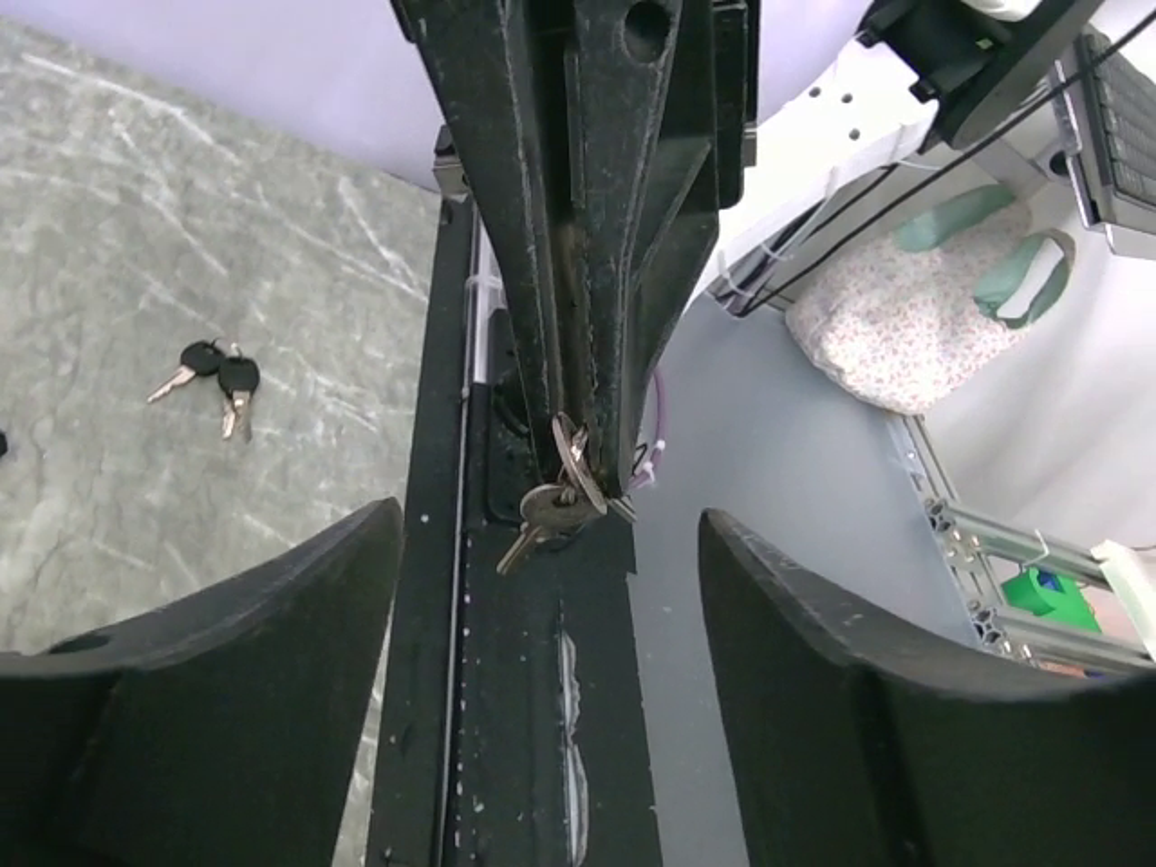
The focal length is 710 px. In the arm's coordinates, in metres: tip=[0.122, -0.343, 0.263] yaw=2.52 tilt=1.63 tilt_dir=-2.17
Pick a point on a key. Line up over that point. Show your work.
Key: at (239, 378)
Where the gripper would land: (547, 522)
Error right in the picture ≈ -0.103 m
Error up in the picture ≈ 0.219 m
Picture right, in the arm's axes = (cos(yaw), sin(yaw)) = (cos(2.52), sin(2.52)) = (-0.813, 0.582)
Picture up, in the arm's axes = (-sin(yaw), cos(yaw)) = (-0.582, -0.813)
Move = error right × picture right + error up × picture up = -0.103 × (-0.813, 0.582) + 0.219 × (-0.582, -0.813) = (-0.044, -0.238) m
Goal = tip + move = (0.122, -0.343) + (-0.044, -0.238) = (0.078, -0.581) m
Length of the move = √((-0.044)² + (-0.238)²) = 0.242 m
Lined up before the move (within 0.02 m)? 0.242 ≥ 0.02, so no
